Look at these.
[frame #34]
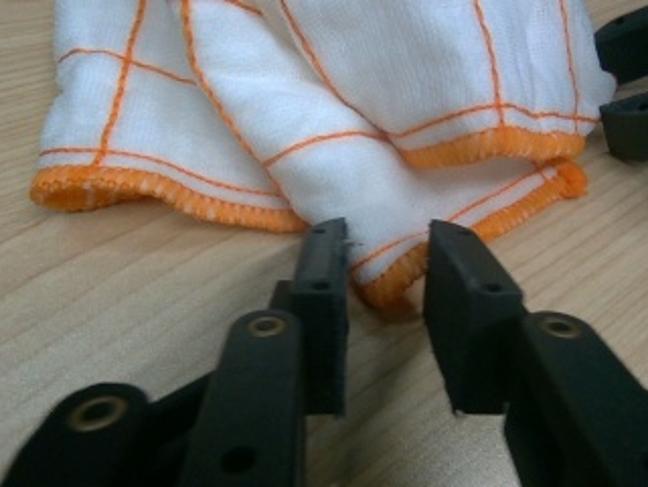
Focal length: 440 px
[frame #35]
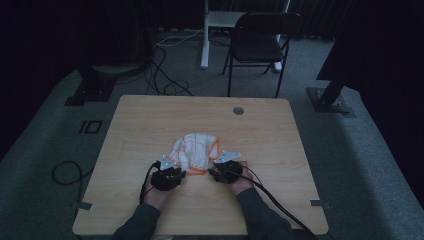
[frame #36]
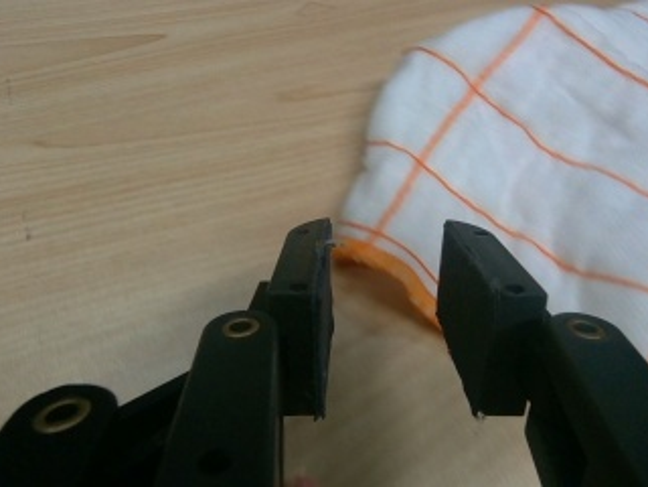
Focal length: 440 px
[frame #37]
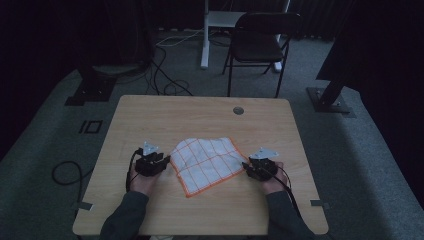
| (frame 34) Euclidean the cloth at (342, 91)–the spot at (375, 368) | 69 millimetres |
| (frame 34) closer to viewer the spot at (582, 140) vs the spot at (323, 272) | The spot at (323, 272) |
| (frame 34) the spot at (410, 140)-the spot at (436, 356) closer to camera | The spot at (436, 356) |
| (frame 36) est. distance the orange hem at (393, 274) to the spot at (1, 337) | 113 millimetres |
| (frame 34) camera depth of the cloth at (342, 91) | 112 millimetres |
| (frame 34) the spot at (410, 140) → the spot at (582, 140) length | 63 millimetres |
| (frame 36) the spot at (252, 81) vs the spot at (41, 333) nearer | The spot at (41, 333) |
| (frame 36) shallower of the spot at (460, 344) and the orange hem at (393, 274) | The spot at (460, 344) |
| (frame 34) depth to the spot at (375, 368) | 104 millimetres |
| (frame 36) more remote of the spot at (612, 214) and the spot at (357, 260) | The spot at (612, 214) |
